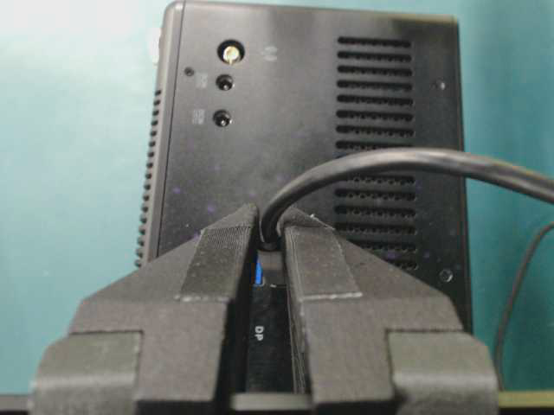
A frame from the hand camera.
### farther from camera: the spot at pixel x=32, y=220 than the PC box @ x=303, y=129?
yes

